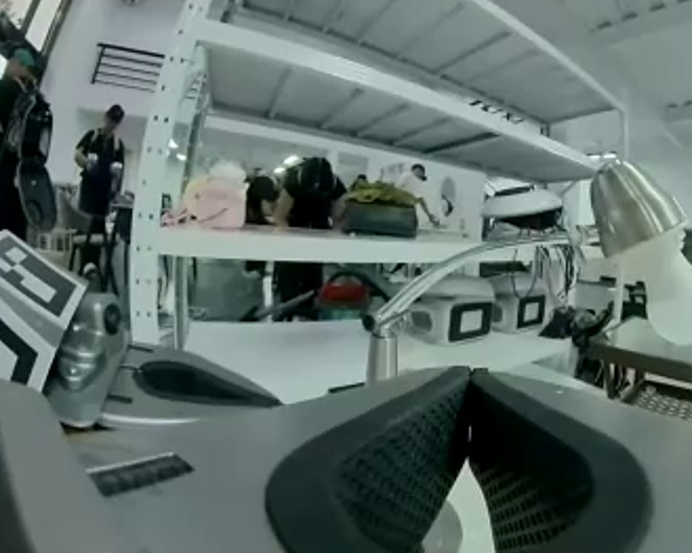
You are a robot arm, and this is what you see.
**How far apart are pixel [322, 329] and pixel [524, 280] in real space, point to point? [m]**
0.85 m.

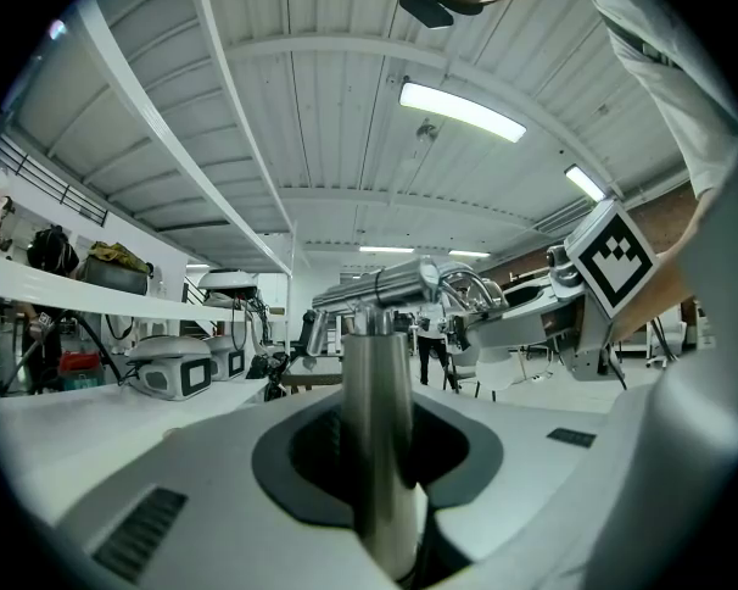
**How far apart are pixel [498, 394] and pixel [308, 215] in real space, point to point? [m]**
3.84 m.

